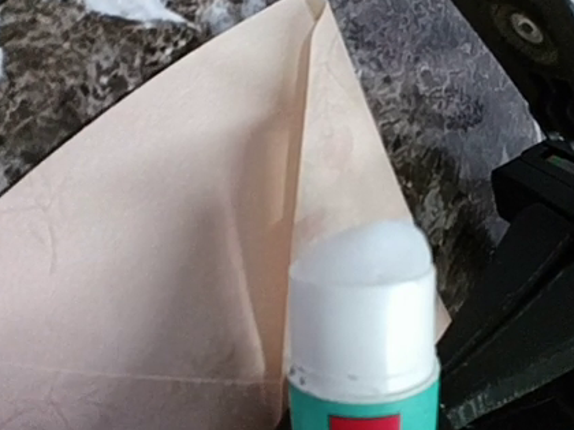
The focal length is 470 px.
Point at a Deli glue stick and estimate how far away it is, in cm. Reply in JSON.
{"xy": [362, 359], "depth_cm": 5.7}
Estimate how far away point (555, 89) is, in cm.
8.2
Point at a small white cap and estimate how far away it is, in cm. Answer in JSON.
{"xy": [362, 294], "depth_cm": 5.6}
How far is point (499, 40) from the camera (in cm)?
8.6
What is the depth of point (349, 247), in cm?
6.0
